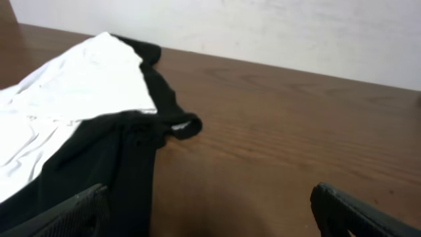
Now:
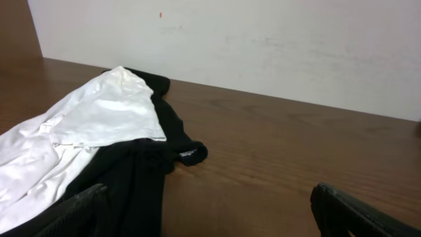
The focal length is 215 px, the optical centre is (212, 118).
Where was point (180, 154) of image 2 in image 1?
[172, 127]
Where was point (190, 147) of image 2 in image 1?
[183, 119]
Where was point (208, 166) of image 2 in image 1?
[202, 140]
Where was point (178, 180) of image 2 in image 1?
[170, 155]
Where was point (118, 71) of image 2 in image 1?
[103, 38]
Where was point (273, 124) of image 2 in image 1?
[272, 94]
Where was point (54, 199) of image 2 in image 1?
[31, 177]
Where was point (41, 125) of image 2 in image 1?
[15, 97]
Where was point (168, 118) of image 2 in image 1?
[159, 88]
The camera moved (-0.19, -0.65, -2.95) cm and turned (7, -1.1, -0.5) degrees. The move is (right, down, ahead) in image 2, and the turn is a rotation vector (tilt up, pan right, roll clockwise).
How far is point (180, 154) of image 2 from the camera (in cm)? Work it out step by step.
Same point in image 1: (172, 127)
Lens distortion: small
With the camera's turn undone = (172, 127) rotated by (-7, 1.1, 0.5) degrees = (176, 153)
Disparity in x = 176 − 180 = -4 px, too small to triangulate
Depth ≈ 32.8 cm
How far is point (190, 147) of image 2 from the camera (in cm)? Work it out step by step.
Same point in image 1: (183, 119)
Lens distortion: small
With the camera's turn undone = (183, 119) rotated by (-7, 1.1, 0.5) degrees = (187, 145)
Disparity in x = 187 − 190 = -3 px, too small to triangulate
Depth ≈ 34.6 cm
